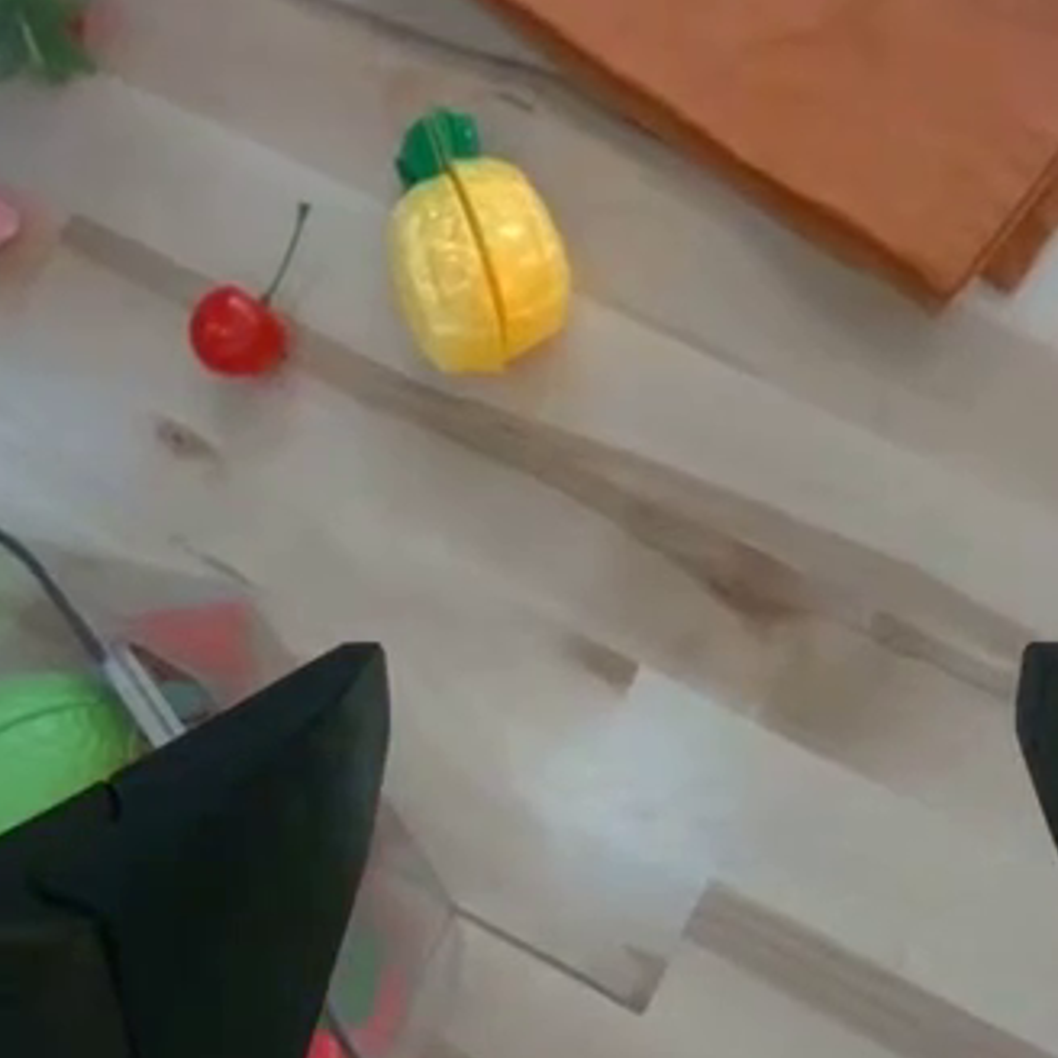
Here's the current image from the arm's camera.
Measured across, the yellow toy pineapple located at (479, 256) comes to 4.2 centimeters.
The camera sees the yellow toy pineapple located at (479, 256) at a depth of 27.0 centimeters.
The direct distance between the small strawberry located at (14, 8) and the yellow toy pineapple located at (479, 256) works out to 16.9 centimeters.
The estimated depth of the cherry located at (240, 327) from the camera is 30.1 centimeters.
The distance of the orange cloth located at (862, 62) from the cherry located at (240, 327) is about 19.2 centimeters.
